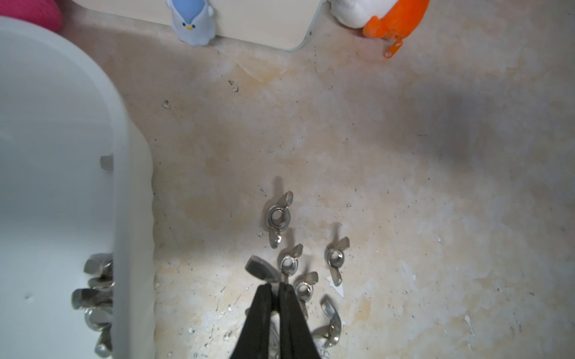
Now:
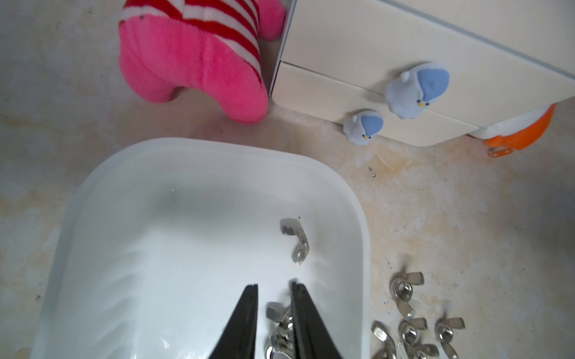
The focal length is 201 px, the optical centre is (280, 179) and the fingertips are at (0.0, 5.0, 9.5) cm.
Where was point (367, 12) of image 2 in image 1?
out of view
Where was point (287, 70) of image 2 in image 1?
out of view
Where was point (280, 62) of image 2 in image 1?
out of view
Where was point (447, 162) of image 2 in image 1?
[332, 68]
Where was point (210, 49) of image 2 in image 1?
out of view
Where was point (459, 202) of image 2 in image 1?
[350, 112]
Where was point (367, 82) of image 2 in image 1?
out of view
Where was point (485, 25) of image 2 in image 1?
out of view
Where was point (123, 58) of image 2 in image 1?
out of view
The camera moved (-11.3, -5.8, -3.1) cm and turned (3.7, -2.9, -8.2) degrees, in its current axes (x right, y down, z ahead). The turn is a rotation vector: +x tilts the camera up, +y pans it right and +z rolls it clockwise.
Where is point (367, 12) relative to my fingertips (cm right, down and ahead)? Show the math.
In image 1: out of view, so can't triangulate
Depth ~ 9.6 cm
Right of the camera ~ 4.2 cm
Down from the camera ~ -7.5 cm
From the fingertips = (right, down, depth) - fingertips = (4.2, -7.5, 9.6) - (0.0, 5.0, 9.5) = (4.2, -12.5, 0.1) cm
Between the fingers? no
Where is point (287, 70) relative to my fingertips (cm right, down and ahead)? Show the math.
In image 1: out of view, so can't triangulate
Depth ~ 14.1 cm
Right of the camera ~ 0.5 cm
Down from the camera ~ -7.2 cm
From the fingertips = (right, down, depth) - fingertips = (0.5, -7.2, 14.1) - (0.0, 5.0, 9.5) = (0.5, -12.2, 4.6) cm
Between the fingers? no
